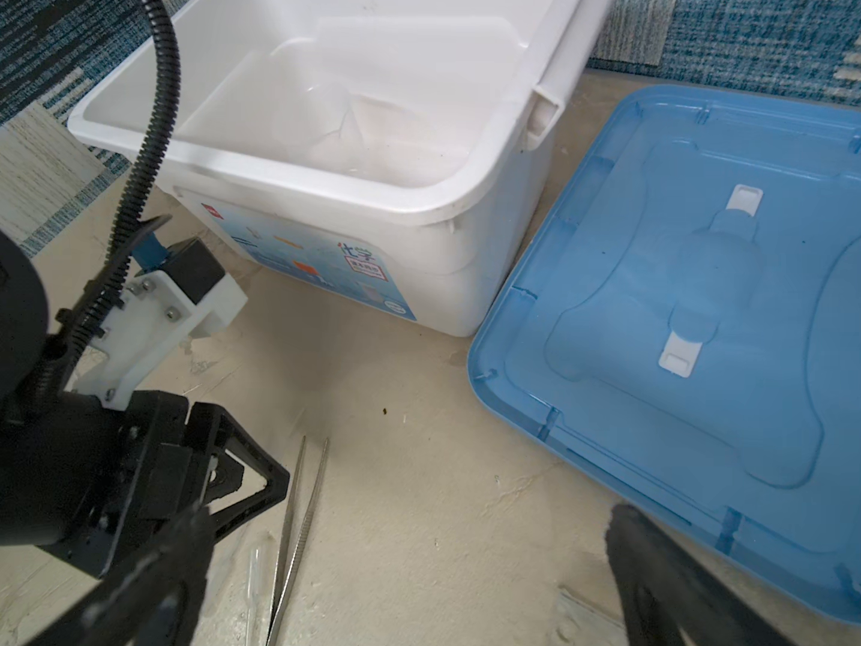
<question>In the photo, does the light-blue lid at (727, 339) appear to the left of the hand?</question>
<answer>no</answer>
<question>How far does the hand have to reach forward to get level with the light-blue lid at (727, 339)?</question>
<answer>around 16.6 centimetres</answer>
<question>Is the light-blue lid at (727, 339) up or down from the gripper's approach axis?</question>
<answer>down</answer>
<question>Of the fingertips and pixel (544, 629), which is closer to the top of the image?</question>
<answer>the fingertips</answer>
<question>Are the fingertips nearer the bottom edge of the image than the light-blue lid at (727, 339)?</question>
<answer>yes</answer>
